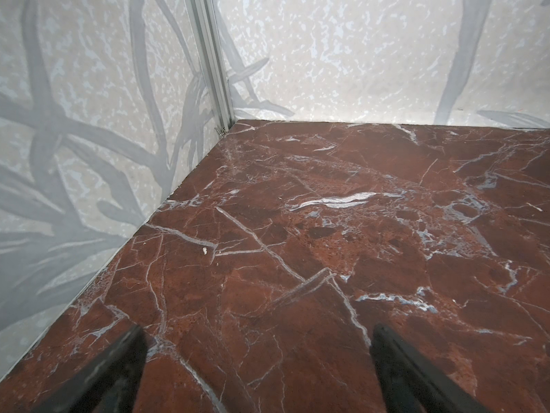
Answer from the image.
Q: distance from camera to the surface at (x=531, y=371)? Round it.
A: Approx. 15 centimetres
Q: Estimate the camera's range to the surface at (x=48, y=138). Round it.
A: Approx. 22 centimetres
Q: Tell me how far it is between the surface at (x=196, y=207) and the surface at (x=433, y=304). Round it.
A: Approx. 25 centimetres
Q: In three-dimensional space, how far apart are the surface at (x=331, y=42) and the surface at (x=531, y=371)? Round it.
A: Approx. 41 centimetres
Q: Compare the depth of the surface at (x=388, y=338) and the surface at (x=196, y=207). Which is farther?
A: The surface at (x=196, y=207)
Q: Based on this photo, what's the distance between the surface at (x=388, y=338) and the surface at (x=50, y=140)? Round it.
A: Approx. 33 centimetres
